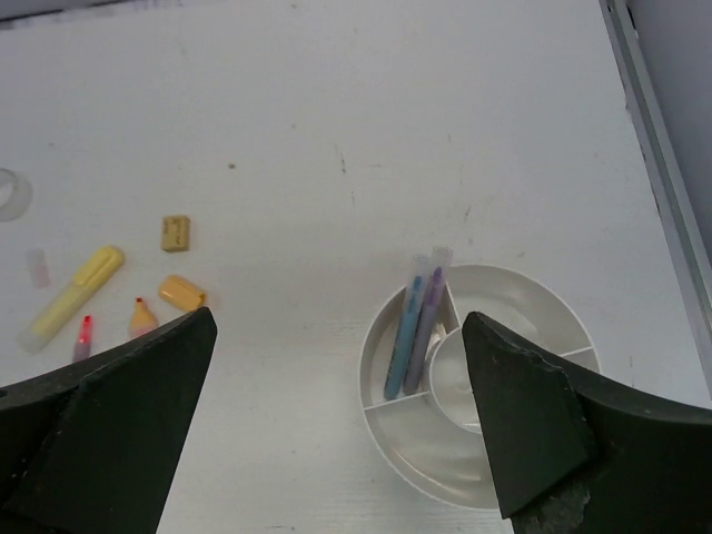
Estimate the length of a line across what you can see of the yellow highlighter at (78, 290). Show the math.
Physical size ≈ 12.6 cm
Endpoints: (24, 347), (117, 249)
Apparent size = sqrt((117 - 24)^2 + (347 - 249)^2) = 135 px
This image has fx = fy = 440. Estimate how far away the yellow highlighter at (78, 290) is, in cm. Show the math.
Depth = focal length * physical size / apparent size = 440 * 12.6 / 135 = 41.1 cm
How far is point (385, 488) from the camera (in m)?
0.340
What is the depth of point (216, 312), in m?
0.393
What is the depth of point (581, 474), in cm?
7.5
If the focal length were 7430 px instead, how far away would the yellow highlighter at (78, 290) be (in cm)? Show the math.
Depth = focal length * physical size / apparent size = 7430 * 12.6 / 135 = 693.5 cm
